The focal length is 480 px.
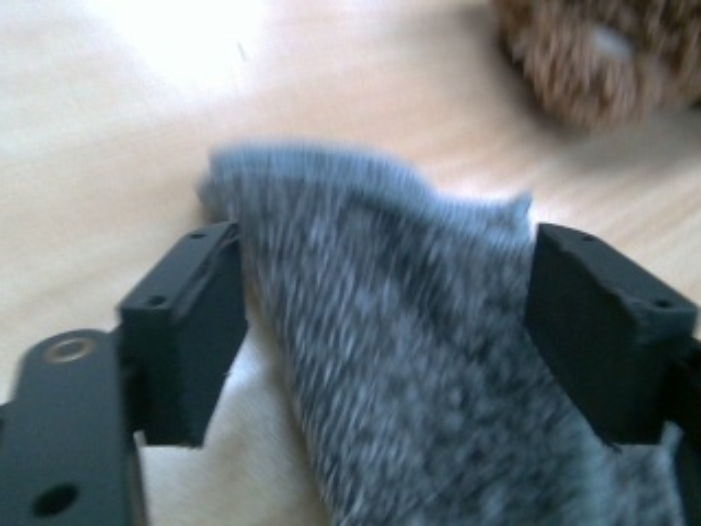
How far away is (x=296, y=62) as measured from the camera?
213 millimetres

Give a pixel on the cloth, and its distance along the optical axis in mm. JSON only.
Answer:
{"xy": [408, 362], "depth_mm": 137}

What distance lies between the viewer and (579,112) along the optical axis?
209mm

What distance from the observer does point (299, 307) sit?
134 mm

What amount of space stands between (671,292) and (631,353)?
13mm

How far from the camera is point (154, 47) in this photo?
0.202 metres

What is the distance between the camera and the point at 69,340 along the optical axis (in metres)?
0.074

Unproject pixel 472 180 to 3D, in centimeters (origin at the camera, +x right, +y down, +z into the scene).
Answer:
(5.0, -3.4, 19.6)

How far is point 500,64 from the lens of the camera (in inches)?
9.43

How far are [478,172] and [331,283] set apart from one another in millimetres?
94

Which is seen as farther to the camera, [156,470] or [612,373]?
[156,470]

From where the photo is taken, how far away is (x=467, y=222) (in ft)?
0.564

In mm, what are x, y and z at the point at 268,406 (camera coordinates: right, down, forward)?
(-24, 41, 137)

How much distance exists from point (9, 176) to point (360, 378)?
136 millimetres

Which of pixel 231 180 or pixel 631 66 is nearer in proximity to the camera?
pixel 231 180

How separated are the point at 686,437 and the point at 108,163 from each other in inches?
7.08

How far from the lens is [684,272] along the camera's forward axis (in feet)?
0.629

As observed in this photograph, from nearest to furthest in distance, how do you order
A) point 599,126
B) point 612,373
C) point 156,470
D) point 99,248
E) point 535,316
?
point 612,373, point 535,316, point 156,470, point 99,248, point 599,126
